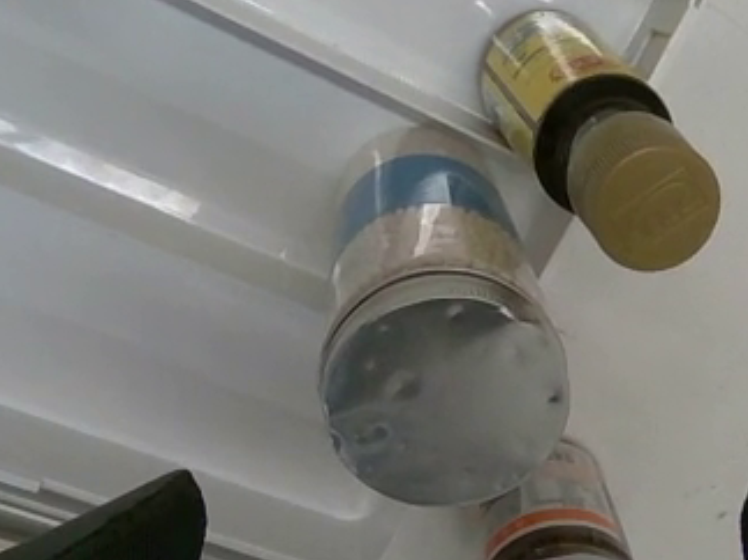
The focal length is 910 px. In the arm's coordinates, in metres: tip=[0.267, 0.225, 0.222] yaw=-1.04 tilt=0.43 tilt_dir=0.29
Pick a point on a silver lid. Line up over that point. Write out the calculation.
Silver lid: pixel (443, 369)
Spot straight below the gripper: (452, 356)
Error right in the image ≈ -0.002 m
Error up in the image ≈ -0.003 m
Image right, in the arm's axes = (cos(yaw), sin(yaw)) = (cos(-1.04), sin(-1.04)) = (0.506, -0.862)
Image up, in the arm's axes = (-sin(yaw), cos(yaw)) = (0.862, 0.506)
Move = error right · image right + error up · image up = -0.002 · (0.506, -0.862) + (-0.003) · (0.862, 0.506) = (-0.004, 0.000) m
New position = tip + move = (0.267, 0.225) + (-0.004, 0.000) = (0.263, 0.225) m
Distance to move = √((-0.004)² + 0.000²) = 0.004 m
Already lined up (within 0.02 m)? 0.004 < 0.02, so yes
